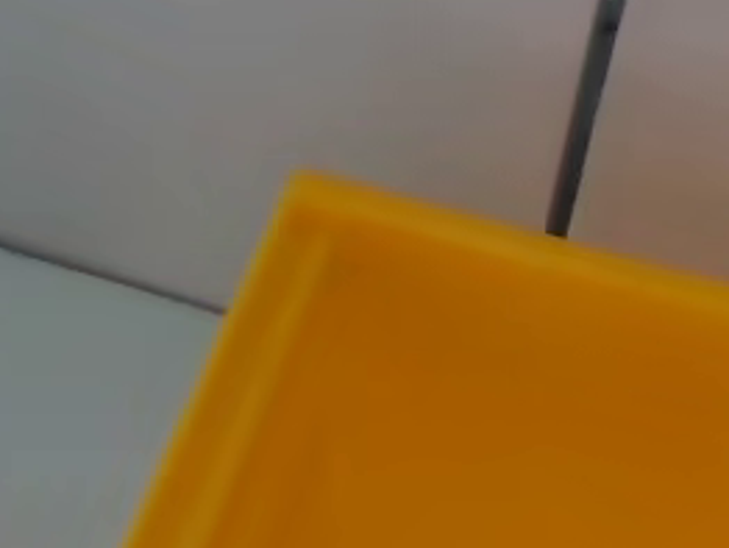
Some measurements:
[INFO] the surface at <182, 326>/the surface at <296, 218> farther from lens: the surface at <182, 326>
[INFO] the surface at <134, 388> z distance from camera: 40.8 cm
[INFO] the surface at <204, 215> camera depth: 41.3 cm
[INFO] est. distance the surface at <182, 326> to the surface at <204, 215>: 3.0 cm
[INFO] the surface at <45, 365> range from camera: 40.9 cm
[INFO] Euclidean distance the surface at <296, 218> to the surface at <274, 265>: 1.0 cm
[INFO] the surface at <260, 204> camera range: 40.5 cm
